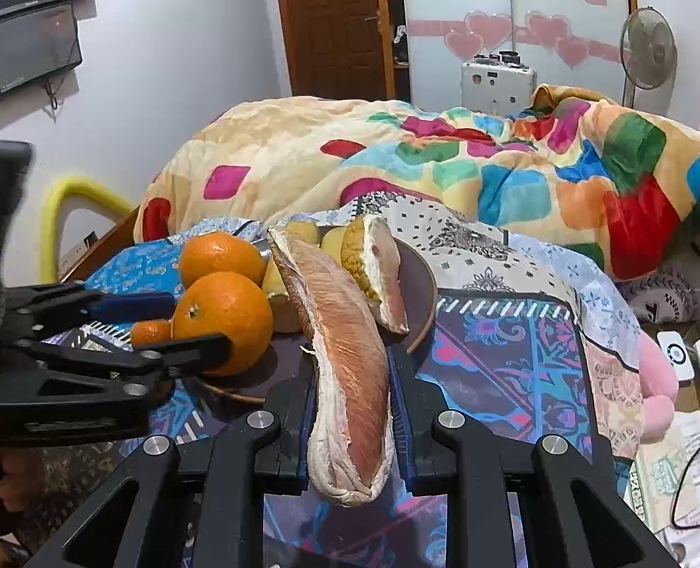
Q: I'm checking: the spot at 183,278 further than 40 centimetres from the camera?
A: No.
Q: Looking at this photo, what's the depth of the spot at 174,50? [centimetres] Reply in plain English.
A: The distance between the lens and the spot at 174,50 is 130.6 centimetres.
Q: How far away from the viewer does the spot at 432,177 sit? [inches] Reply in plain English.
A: From the viewpoint of this photo, the spot at 432,177 is 20.2 inches away.
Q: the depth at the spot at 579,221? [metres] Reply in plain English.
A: The spot at 579,221 sits 0.400 metres from the camera.
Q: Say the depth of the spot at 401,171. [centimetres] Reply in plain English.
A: The spot at 401,171 sits 52.1 centimetres from the camera.
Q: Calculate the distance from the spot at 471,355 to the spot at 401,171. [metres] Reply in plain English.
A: The distance of the spot at 471,355 from the spot at 401,171 is about 0.389 metres.
